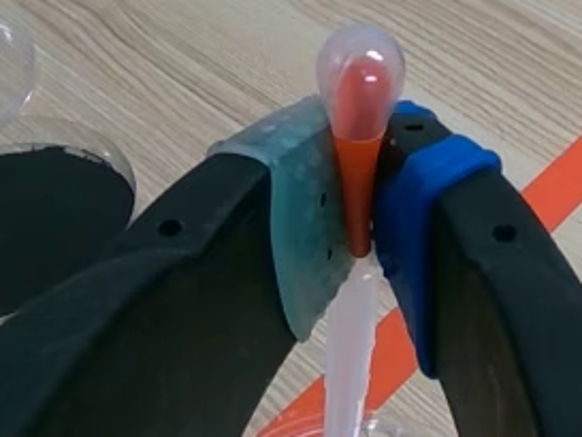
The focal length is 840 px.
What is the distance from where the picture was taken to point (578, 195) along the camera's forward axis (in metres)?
0.308

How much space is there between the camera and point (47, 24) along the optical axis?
0.382 meters

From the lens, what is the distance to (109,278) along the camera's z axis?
0.275 ft

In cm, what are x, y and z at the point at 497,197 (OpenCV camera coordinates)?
(2.4, -0.2, 9.5)

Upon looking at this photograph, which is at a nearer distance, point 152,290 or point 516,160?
point 152,290

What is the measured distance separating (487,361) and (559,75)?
301mm

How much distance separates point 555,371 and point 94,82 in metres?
0.314

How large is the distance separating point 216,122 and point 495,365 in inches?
10.70

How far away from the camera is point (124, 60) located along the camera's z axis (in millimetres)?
366

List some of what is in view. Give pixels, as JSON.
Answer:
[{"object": "dropper", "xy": [342, 399]}]

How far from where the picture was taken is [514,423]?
0.232 ft

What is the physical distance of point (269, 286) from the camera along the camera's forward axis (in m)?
0.106

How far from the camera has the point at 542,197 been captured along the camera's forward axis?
12.12 inches

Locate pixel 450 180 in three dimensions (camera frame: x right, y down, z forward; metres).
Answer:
(0.019, -0.005, 0.099)

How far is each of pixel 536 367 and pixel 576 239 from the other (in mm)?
241

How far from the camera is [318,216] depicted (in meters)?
0.115

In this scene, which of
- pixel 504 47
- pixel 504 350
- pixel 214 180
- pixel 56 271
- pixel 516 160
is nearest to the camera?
pixel 504 350

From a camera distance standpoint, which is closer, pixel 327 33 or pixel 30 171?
pixel 30 171
